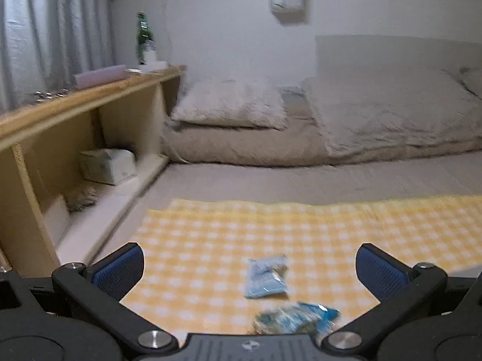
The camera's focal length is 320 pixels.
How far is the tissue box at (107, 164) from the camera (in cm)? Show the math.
True size ≈ 10.4 cm
Endpoints: (107, 148), (107, 185)
Size in pixels = 185 - 148 = 37 px
Depth = focal length * true size / size in pixels = 320 * 10.4 / 37 = 89.9 cm
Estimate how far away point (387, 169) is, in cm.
93.6
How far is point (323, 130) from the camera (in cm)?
104.4
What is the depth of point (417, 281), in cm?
8.2
